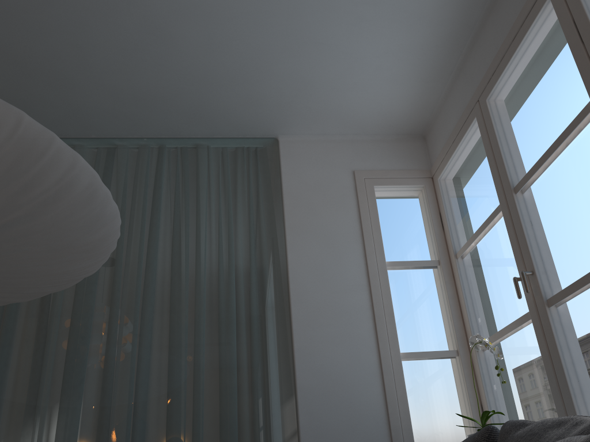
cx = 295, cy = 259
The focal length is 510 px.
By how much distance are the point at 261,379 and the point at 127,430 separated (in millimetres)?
675

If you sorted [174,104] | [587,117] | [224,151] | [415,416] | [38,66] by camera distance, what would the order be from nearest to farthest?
1. [38,66]
2. [174,104]
3. [224,151]
4. [587,117]
5. [415,416]

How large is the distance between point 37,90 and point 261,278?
1554mm

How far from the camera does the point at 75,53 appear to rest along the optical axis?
251 centimetres

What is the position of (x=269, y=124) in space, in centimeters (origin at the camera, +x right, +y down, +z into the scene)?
(-15, -82, 308)

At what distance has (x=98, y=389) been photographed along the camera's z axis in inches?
97.4

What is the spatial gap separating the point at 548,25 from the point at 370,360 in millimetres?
33915

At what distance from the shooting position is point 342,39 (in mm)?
2543

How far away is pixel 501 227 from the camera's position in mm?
26441

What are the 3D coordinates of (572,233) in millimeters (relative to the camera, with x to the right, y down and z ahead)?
(13451, -1229, 24704)

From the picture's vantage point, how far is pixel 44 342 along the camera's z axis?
255 cm

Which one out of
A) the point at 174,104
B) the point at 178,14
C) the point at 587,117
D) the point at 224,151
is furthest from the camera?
the point at 587,117

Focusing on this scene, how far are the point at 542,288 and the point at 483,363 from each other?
18.4 m

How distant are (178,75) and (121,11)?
0.43 metres

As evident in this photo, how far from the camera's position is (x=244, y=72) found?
2695 mm

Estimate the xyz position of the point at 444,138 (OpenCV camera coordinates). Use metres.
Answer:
(0.88, -0.71, 2.99)

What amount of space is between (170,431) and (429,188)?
2.03 m

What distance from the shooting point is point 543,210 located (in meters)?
25.3

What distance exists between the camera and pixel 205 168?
10.0ft

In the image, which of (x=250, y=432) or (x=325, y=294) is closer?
(x=250, y=432)

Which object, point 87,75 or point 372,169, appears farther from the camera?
point 372,169

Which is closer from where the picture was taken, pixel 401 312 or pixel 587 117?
pixel 587 117

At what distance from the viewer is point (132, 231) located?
9.34 feet
